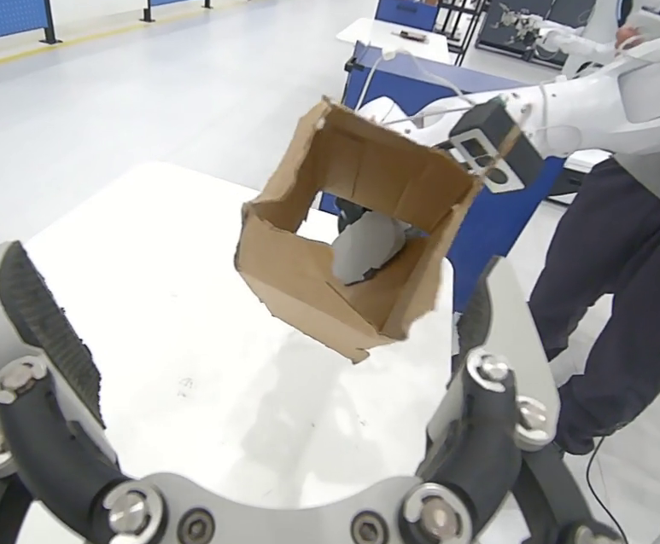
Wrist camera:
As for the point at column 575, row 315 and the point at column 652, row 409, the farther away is the point at column 652, row 409.
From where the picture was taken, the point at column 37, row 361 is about 2.8 in away.
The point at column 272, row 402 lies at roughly 17.5 in from the camera.
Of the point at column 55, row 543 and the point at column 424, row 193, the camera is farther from the point at column 55, row 543.
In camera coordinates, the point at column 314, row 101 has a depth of 116.1 in.
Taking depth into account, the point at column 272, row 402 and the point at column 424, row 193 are 12.3 in apart.
